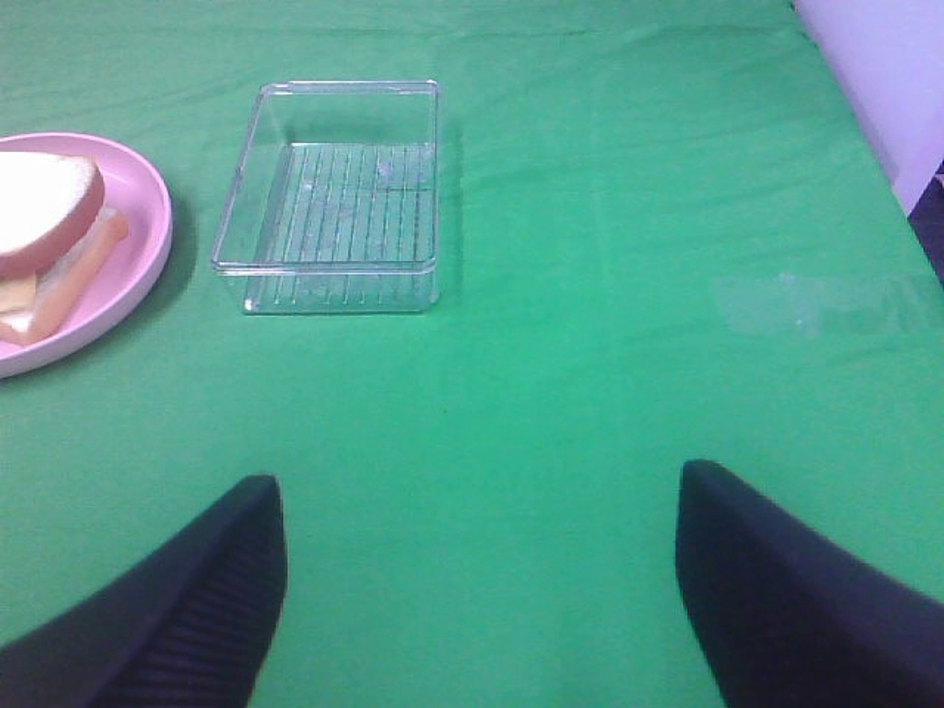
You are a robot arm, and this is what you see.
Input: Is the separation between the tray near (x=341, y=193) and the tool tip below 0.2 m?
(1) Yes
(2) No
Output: (2)
